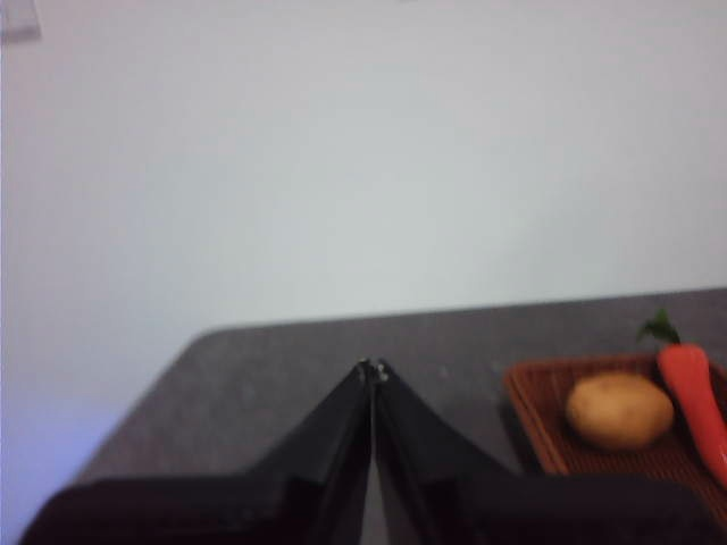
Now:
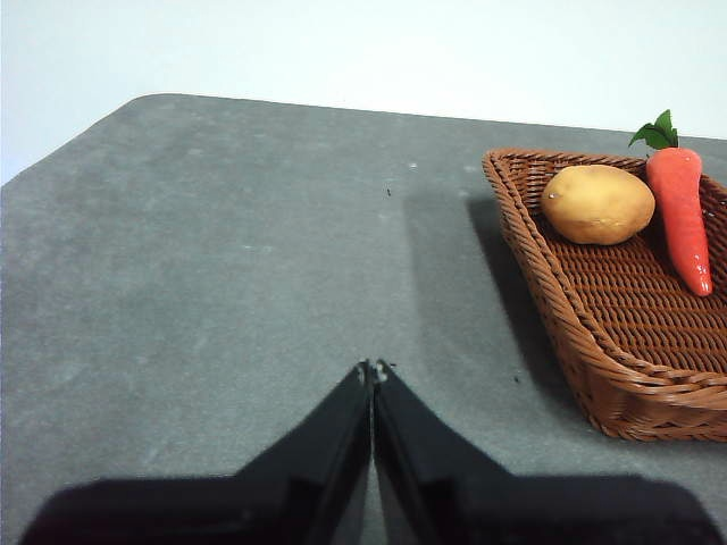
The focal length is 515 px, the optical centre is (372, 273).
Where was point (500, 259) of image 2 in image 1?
hidden
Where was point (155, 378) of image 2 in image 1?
out of view
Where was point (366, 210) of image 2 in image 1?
hidden
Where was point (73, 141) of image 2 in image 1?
[144, 394]
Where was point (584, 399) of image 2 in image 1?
out of view
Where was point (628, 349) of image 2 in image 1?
out of view
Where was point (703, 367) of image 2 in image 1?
out of view
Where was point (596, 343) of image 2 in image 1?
out of view
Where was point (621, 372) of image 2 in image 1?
out of view
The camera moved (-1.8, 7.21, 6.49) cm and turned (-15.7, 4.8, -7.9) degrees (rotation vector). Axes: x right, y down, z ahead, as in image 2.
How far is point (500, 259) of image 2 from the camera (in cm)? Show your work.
Match in image 1: hidden, so can't triangulate
Estimated depth ≈ 40.9 cm
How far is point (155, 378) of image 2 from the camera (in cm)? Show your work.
Match in image 1: out of view, so can't triangulate
Estimated depth ≈ 27.4 cm
